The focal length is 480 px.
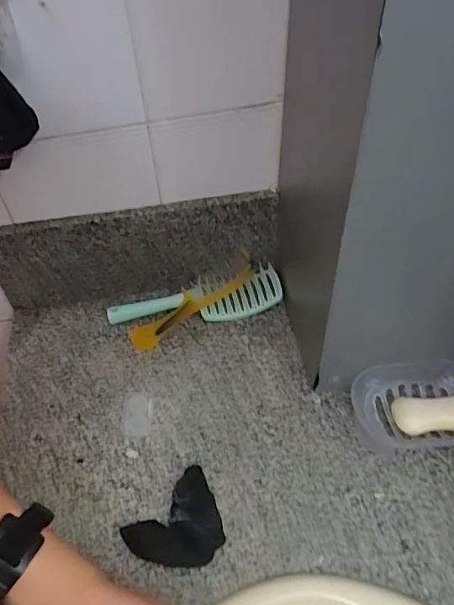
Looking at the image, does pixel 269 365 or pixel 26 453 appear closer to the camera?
pixel 26 453

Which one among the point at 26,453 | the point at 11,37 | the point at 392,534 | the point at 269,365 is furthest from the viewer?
the point at 269,365

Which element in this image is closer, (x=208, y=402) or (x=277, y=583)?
(x=277, y=583)

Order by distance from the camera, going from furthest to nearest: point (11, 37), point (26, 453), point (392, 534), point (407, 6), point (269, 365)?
point (269, 365)
point (26, 453)
point (392, 534)
point (11, 37)
point (407, 6)

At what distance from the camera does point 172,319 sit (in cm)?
68.3

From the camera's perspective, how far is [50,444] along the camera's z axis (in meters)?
0.57

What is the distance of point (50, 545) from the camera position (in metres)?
0.35

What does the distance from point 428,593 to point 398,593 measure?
3.0 cm

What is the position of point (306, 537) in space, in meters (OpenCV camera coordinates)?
(0.082, 0.246, 0.506)

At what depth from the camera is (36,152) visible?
0.54m

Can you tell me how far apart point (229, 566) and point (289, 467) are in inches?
4.94

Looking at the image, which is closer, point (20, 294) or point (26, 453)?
point (26, 453)

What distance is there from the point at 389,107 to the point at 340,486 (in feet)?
1.29

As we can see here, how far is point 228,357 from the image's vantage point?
65.8 cm

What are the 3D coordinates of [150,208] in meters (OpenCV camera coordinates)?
(-0.102, -0.125, 0.634)

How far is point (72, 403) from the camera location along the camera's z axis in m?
0.61

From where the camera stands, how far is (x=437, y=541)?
503mm

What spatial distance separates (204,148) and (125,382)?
322 mm

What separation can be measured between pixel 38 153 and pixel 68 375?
28.9 centimetres

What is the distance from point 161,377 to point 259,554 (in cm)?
24.4

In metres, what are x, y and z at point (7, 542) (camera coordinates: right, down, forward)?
(-0.161, 0.176, 0.337)

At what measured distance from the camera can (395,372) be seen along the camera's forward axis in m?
0.58

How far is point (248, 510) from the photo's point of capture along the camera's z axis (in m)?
0.52
